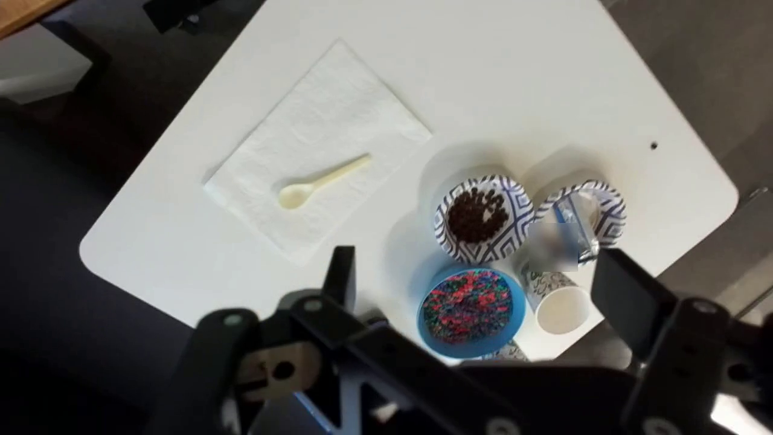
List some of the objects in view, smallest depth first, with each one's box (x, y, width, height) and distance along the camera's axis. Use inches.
- white paper napkin: [204, 41, 227, 222]; 23.5 in
- cream plastic spoon: [278, 154, 93, 55]; 25.1 in
- paper cup: [519, 264, 73, 71]; 25.9 in
- patterned paper bowl: [434, 175, 100, 89]; 25.9 in
- brown beans: [447, 188, 61, 55]; 26.3 in
- patterned paper bowl: [534, 180, 93, 68]; 27.9 in
- paper cup: [481, 340, 48, 22]; 28.3 in
- blue bowl: [417, 265, 108, 93]; 28.9 in

